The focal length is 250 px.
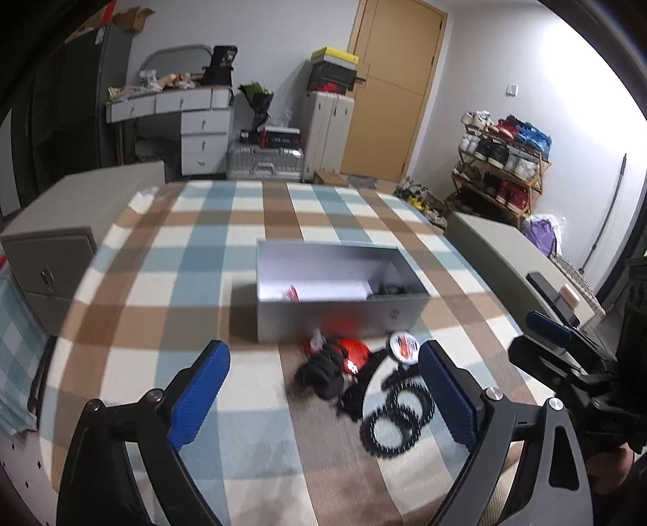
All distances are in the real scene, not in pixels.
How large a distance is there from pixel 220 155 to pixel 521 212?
6.386ft

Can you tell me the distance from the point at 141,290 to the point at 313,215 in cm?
34.2

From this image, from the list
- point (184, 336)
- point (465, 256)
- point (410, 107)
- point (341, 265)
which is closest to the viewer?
point (184, 336)

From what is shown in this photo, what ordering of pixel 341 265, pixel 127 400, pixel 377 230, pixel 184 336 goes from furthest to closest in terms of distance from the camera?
pixel 377 230 → pixel 341 265 → pixel 184 336 → pixel 127 400

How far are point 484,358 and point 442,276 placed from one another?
0.173 meters

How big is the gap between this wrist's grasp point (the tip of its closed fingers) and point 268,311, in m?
0.094

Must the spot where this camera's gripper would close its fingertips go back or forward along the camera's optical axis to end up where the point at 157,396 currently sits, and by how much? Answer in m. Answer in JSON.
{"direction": "back", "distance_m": 0.067}

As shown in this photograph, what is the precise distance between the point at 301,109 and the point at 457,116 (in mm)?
1379

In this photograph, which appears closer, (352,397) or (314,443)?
(314,443)

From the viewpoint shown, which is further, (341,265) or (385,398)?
(341,265)

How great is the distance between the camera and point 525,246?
542 millimetres

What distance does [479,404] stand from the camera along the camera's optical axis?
2.41 inches

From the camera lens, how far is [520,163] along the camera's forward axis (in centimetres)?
98.1

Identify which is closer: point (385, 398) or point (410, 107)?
point (385, 398)

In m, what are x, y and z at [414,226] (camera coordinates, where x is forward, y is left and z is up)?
(0.549, -0.212, 0.117)

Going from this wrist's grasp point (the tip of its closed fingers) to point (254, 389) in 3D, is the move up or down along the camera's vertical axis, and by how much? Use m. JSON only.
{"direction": "down", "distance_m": 0.066}

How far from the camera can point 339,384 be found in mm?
217

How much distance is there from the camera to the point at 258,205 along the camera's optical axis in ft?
1.572

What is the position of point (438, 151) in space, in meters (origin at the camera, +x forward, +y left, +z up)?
(1.989, -1.091, 1.196)

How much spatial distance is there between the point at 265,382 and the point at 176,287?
0.167 meters

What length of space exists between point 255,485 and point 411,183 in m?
2.410

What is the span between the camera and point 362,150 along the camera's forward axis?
2.158 meters

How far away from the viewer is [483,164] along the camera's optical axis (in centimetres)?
139.3

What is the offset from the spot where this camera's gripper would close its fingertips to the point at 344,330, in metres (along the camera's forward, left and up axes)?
(0.122, -0.021, -0.020)

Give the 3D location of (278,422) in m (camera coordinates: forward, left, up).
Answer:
(0.182, 0.038, -0.123)

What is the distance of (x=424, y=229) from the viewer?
1.796 feet

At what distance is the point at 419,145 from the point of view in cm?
219.2
